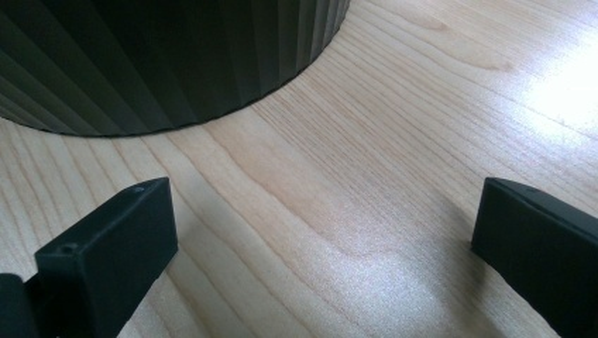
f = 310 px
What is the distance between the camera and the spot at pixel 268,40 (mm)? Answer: Close to 100 millimetres.
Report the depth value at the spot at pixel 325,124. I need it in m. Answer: Around 0.115 metres.
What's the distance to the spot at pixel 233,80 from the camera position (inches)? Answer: Around 4.1 inches.
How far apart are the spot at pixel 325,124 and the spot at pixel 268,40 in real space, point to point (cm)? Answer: Straight line: 3.6 centimetres.
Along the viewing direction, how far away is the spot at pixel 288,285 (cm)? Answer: Depth: 9.0 centimetres.
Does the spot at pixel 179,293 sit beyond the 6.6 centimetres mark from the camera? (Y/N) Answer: Y
